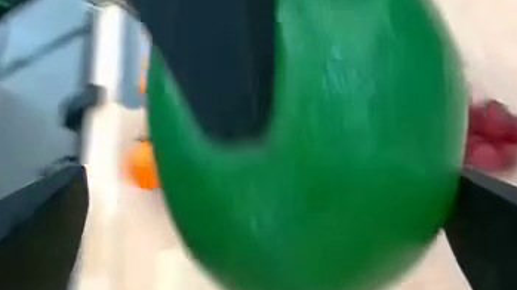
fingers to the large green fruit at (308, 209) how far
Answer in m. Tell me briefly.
Around 0.032 m to the large green fruit.
